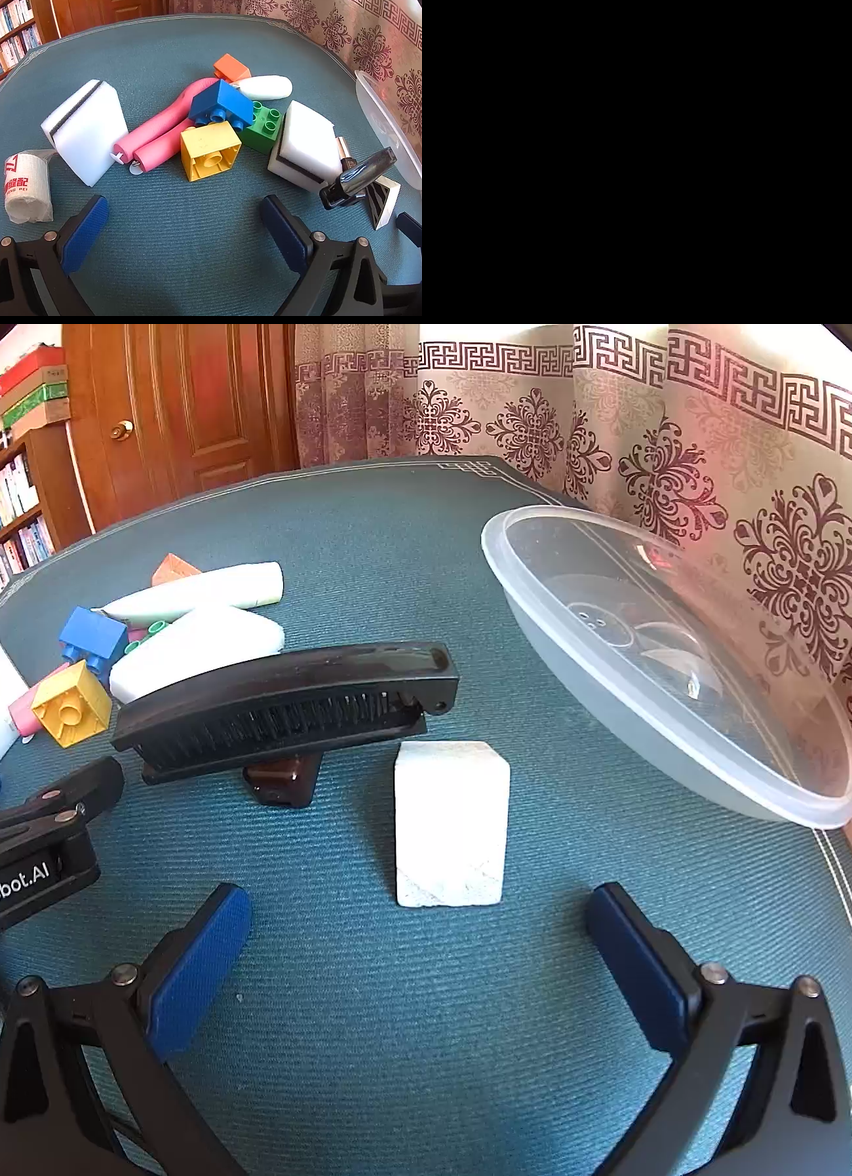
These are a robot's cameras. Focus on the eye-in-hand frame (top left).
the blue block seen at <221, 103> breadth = 1.0 in
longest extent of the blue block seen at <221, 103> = 1.6 in
